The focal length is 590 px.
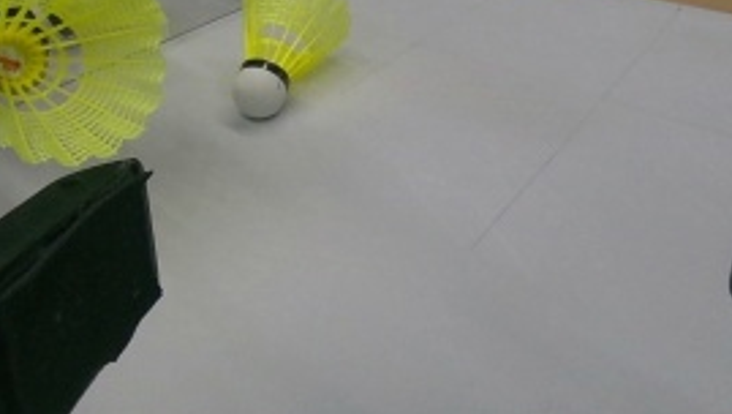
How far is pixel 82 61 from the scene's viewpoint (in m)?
0.20

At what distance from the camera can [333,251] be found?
0.23m

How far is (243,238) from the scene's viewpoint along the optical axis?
236 millimetres

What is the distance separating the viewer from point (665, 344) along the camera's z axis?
18.8cm

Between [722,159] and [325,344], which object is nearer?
[325,344]

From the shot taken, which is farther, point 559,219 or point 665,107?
point 665,107

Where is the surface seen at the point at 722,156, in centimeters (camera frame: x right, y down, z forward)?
(16.1, -2.3, 25.8)

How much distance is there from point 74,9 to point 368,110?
144 mm

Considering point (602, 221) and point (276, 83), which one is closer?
point (602, 221)

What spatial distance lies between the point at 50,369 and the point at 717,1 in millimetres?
447

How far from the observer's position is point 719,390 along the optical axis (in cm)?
17.5

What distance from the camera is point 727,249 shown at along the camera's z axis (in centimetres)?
21.7

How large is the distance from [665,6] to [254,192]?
1.001 ft

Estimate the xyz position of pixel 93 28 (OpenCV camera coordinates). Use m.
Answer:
(-0.094, -0.062, 0.204)

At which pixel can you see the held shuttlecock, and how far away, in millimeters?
(53, 44), 200 millimeters

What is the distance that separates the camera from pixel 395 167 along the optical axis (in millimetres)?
264

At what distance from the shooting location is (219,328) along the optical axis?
0.20 m

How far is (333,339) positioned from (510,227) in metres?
0.08
